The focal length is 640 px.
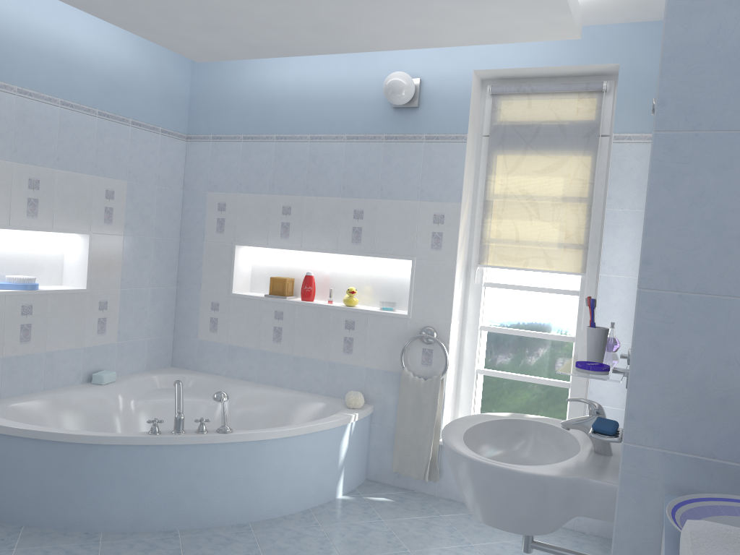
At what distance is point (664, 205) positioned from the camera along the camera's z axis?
4.40 ft

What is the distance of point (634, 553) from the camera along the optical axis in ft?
4.51

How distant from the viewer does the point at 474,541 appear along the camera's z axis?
3.10m

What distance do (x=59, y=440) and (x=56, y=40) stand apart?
2084 mm

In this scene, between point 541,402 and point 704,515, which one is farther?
point 541,402

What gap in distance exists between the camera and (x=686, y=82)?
1.32 m

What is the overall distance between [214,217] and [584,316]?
242 centimetres

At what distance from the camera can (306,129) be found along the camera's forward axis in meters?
3.98

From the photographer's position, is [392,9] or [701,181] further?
[392,9]

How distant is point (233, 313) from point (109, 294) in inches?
30.4

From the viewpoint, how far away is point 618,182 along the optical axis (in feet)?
10.6

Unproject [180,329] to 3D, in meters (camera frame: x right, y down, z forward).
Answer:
(-1.31, 0.36, 4.41)

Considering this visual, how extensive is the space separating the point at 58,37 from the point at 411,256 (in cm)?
224

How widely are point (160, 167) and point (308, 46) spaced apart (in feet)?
4.66

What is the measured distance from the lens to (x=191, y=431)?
9.89 feet

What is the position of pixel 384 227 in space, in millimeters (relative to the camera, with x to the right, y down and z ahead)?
(87, -295, 3764)

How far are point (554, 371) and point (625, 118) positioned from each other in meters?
1.39

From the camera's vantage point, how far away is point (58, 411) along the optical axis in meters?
3.49

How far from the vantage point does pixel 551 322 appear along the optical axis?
3.57 m

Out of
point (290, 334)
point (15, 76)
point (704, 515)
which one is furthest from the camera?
point (290, 334)

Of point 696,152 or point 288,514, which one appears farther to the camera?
point 288,514

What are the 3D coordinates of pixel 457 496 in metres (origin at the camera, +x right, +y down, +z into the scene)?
(0.49, 1.23, 3.59)

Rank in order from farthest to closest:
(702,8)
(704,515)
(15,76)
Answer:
(15,76)
(702,8)
(704,515)
